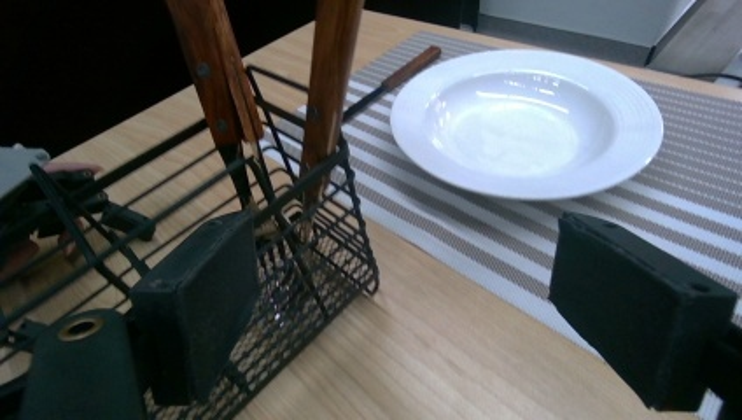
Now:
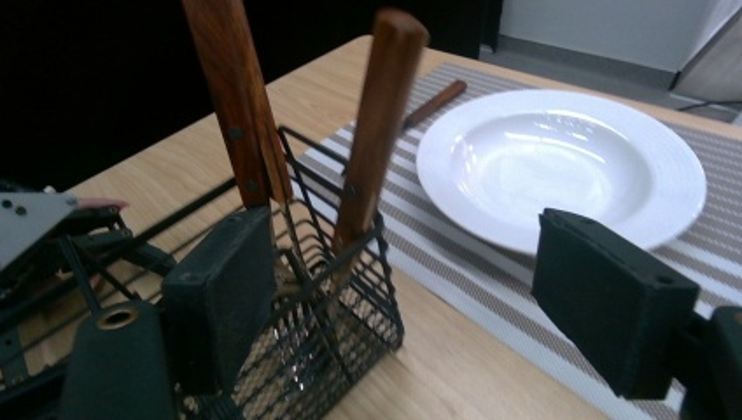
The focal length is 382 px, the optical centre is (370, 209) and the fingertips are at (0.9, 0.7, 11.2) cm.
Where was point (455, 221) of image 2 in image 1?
[428, 172]
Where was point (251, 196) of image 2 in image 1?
[222, 136]
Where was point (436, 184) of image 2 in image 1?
[410, 140]
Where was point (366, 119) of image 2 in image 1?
[321, 35]
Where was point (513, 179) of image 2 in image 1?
[484, 133]
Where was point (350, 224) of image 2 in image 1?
[315, 147]
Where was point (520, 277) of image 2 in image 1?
[491, 223]
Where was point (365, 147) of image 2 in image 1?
[322, 62]
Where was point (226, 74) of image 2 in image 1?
[190, 8]
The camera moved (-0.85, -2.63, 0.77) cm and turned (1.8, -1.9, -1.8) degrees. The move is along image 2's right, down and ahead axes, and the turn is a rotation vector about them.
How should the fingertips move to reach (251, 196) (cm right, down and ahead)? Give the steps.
In image 1: (222, 136)
Lens distortion: small
Without the rotation = (222, 136) rotated by (-1.8, 1.9, 1.8) degrees = (239, 145)
Disparity in y = 145 - 196 = -51 px
Pixels from centre = 145 - 209 = -64 px
Depth = (focal length · move down - pixels from centre · move ahead) / disparity = (382 · (-2.63) - (-64) · 0.77) / (-51) = (-1004.66 - (-49.28)) / (-51) = -955.38 / (-51) = 18.7 cm
Right of the camera = (x - centre x) · depth / focal length = (251 - 370) · 18.7 / 382 = -5.8 cm
Down from the camera = (y - centre y) · depth / focal length = (196 - 209) · 18.7 / 382 = -0.6 cm
Offset = (right, down, depth) - fingertips = (-5.8, -0.6, 18.7) - (0.9, 0.7, 11.2) = (-6.7, -1.3, 7.5) cm
If I closed now, would that point be between the fingertips? no
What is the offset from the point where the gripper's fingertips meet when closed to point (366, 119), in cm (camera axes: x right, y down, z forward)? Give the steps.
In image 1: (321, 35)
Lens distortion: small
Without the rotation = (321, 35) rotated by (-1.8, 1.9, 1.8) degrees = (340, 49)
Disparity in y = 49 - 119 = -70 px
Pixels from centre = 49 - 209 = -160 px
Depth = (focal length · move down - pixels from centre · move ahead) / disparity = (382 · (-2.63) - (-160) · 0.77) / (-70) = (-1004.66 - (-123.2)) / (-70) = -881.46 / (-70) = 12.6 cm
Right of the camera = (x - centre x) · depth / focal length = (366 - 370) · 12.6 / 382 = -0.1 cm
Down from the camera = (y - centre y) · depth / focal length = (119 - 209) · 12.6 / 382 = -3.0 cm
Offset = (right, down, depth) - fingertips = (-0.1, -3.0, 12.6) - (0.9, 0.7, 11.2) = (-1.0, -3.7, 1.4) cm
If I closed now, would that point be between the fingertips? no
